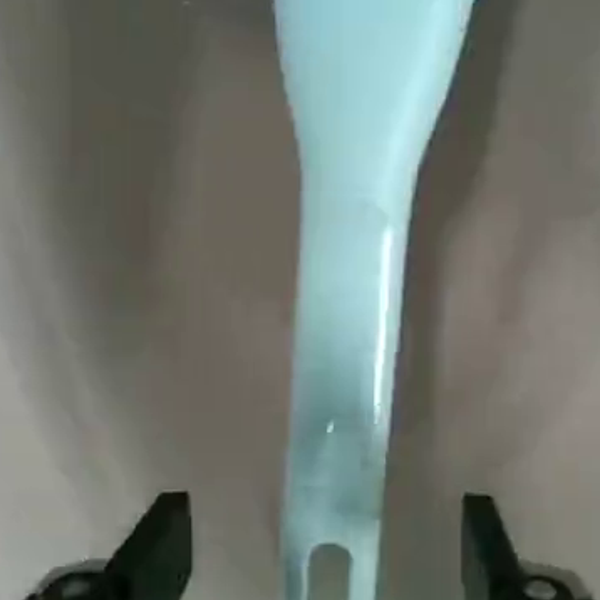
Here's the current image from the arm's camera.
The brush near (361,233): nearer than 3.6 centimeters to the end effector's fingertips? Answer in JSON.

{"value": false}

